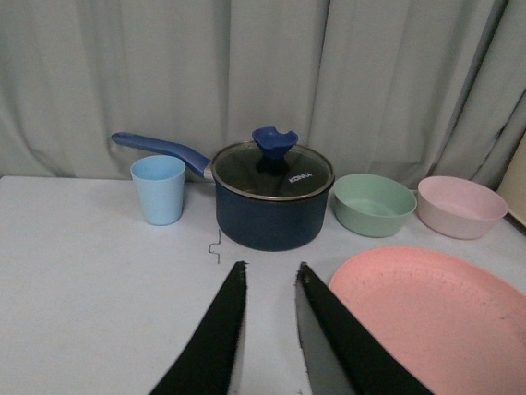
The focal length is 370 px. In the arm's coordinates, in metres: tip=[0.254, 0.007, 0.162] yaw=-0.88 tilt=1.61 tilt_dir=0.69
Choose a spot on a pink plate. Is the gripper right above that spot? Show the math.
Pink plate: pixel (435, 316)
Where the gripper would land: below the image
Gap right in the image ≈ 0.224 m
Gap up in the image ≈ 0.208 m
Image right, in the arm's axes = (cos(yaw), sin(yaw)) = (cos(-0.88), sin(-0.88)) = (0.637, -0.771)
Image up, in the arm's axes = (-sin(yaw), cos(yaw)) = (0.771, 0.637)
Move = gap right * image right + gap up * image up = 0.224 * (0.637, -0.771) + 0.208 * (0.771, 0.637) = (0.303, -0.040) m
Target = tip + move = (0.254, 0.007) + (0.303, -0.040) = (0.557, -0.033) m
Length of the move = sqrt(0.303^2 + (-0.040)^2) = 0.306 m
Lined up (within 0.02 m)? 0.306 >= 0.02, so no
